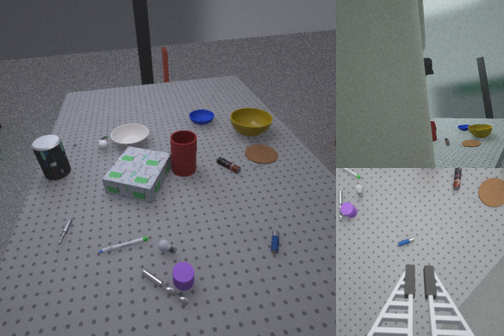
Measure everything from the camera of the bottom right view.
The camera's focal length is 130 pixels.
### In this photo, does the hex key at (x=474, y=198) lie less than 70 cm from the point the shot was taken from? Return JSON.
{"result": true}

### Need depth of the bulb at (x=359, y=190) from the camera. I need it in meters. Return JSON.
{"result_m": 0.401}

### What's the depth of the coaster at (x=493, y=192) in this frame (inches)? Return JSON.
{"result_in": 17.0}

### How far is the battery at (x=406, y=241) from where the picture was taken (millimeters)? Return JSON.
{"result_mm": 397}

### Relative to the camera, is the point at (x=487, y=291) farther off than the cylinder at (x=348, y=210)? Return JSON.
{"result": true}

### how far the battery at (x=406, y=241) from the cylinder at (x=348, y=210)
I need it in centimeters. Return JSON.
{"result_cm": 19.8}

